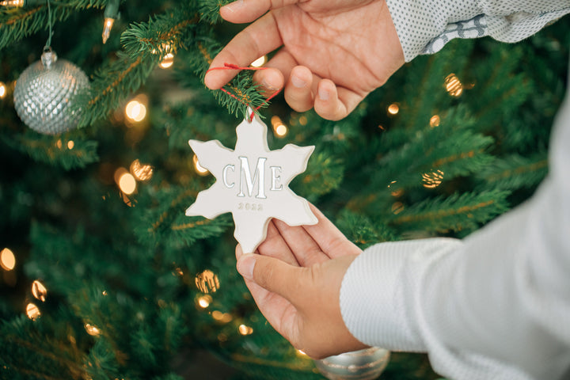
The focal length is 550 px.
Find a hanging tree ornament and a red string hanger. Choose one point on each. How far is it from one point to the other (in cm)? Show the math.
Hanging tree ornament: at (252, 184), depth: about 48.3 cm
Red string hanger: at (236, 97), depth: about 44.6 cm
Offset in the image plane: about 7.1 cm
Depth offset = 48.3 - 44.6 = 3.7 cm
Straight-line distance = sqrt(offset in the image plane^2 + depth offset^2) = sqrt(7.1^2 + 3.7^2) = 8.0 cm
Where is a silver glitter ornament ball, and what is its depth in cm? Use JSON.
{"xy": [49, 94], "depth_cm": 46.7}
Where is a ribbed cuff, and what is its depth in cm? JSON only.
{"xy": [389, 292], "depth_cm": 38.4}
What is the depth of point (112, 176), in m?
0.627
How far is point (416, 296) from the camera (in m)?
0.370
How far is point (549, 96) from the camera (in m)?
0.621
